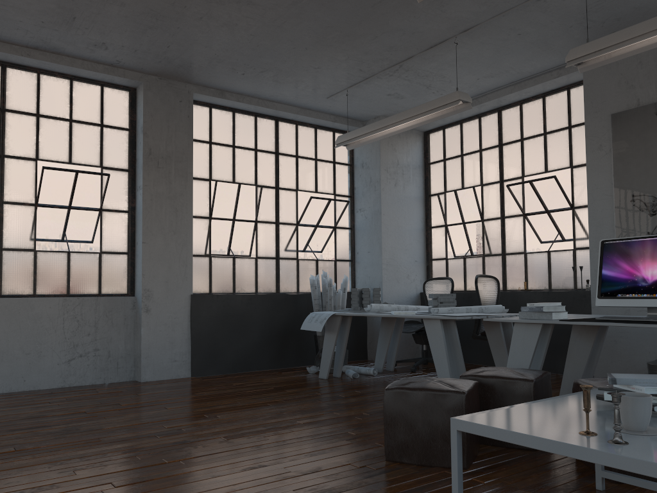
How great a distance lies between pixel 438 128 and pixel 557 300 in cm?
297

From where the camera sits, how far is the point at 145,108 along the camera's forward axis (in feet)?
19.9

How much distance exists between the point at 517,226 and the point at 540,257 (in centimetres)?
48

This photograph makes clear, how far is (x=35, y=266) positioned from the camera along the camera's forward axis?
5.58 metres

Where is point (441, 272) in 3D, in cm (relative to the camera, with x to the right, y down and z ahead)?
(154, 14, 778)

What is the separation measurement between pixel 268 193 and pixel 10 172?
287 centimetres

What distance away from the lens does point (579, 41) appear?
213 inches

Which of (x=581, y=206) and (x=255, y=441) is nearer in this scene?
(x=255, y=441)

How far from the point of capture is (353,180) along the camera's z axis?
7.99 metres

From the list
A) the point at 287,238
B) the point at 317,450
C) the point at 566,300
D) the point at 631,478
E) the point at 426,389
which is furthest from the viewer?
the point at 287,238

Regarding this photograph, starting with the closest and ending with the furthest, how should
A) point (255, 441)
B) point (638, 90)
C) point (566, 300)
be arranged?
point (255, 441) < point (638, 90) < point (566, 300)

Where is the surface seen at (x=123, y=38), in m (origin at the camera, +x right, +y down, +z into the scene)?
(-1.89, -2.06, 5.23)

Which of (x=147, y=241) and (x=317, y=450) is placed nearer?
(x=317, y=450)

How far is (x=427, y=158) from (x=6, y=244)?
17.4 ft

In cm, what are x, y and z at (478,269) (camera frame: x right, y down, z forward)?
(192, 9, 726)

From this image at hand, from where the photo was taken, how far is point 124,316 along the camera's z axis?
19.7ft

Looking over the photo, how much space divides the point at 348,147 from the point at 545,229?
98.7 inches

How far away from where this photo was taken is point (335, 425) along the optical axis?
12.7 feet

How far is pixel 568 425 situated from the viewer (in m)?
1.89

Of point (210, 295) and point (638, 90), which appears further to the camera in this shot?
point (210, 295)

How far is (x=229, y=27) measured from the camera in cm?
506

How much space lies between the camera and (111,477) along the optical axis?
9.21 feet

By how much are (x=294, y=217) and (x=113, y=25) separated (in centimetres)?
320
